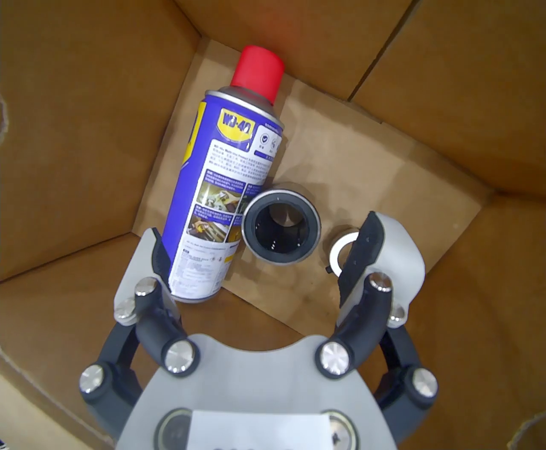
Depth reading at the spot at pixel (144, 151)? 18.7cm
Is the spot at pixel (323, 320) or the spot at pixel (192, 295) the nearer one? The spot at pixel (192, 295)
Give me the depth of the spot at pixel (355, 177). 17.8cm
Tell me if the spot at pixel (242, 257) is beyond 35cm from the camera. No
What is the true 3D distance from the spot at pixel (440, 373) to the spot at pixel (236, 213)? 18.0cm
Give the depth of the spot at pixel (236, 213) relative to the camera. 14.7cm
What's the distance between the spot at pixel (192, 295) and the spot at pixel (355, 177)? 17.1cm
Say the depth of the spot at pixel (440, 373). 12.5cm
